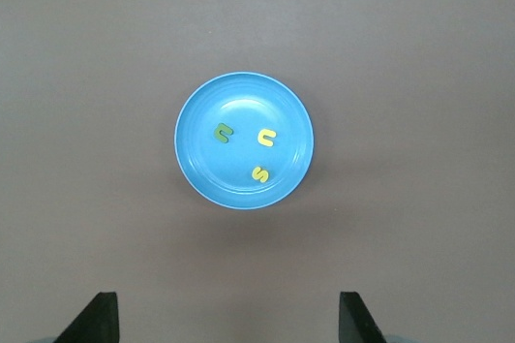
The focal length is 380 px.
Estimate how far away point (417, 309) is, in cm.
59.6
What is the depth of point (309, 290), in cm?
59.8
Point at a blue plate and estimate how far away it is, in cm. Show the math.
Position in the image: (243, 129)
Edge pixels: (175, 140), (313, 140)
Span in the image = 313 − 175 = 138 px
Physical span ≈ 19.6 cm
Distance from the camera = focal length × physical span ÷ span in the image = 380 × 19.6 ÷ 138 = 54.0 cm
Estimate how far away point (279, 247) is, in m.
0.587
